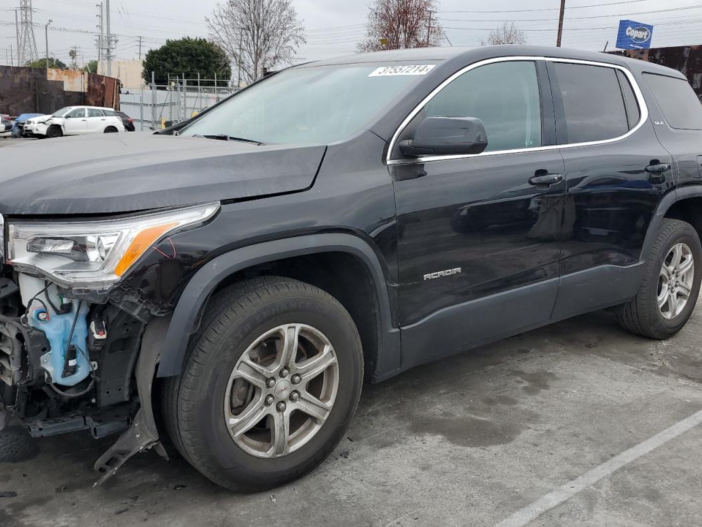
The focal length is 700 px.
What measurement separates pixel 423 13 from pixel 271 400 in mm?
35660

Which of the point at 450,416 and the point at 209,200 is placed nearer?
the point at 209,200

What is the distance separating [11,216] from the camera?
256 centimetres

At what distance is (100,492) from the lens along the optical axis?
2.94 metres

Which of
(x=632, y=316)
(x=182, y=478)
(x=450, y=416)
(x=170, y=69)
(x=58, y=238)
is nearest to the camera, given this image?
(x=58, y=238)

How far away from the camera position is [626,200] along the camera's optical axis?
170 inches

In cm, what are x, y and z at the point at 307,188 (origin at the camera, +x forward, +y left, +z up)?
(292, 18, 31)

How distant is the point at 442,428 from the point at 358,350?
81 centimetres

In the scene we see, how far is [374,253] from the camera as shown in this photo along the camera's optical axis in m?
3.08

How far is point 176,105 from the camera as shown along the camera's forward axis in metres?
28.9

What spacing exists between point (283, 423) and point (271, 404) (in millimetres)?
106

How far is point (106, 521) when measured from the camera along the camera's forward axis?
8.92ft

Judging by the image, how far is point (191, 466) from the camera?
317cm

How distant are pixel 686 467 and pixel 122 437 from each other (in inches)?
98.3

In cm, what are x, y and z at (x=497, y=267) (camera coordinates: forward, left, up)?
(361, -74, -2)

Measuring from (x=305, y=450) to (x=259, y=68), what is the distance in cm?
3440

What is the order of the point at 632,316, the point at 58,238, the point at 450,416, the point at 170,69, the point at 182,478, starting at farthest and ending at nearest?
the point at 170,69
the point at 632,316
the point at 450,416
the point at 182,478
the point at 58,238

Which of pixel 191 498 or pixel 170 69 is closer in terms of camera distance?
pixel 191 498

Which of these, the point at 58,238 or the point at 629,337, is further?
the point at 629,337

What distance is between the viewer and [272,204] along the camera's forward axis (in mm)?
2794

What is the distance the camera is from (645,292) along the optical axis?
15.4 feet

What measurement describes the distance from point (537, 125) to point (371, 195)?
133cm

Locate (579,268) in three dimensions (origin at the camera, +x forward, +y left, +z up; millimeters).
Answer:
(4096, -1314, -29)
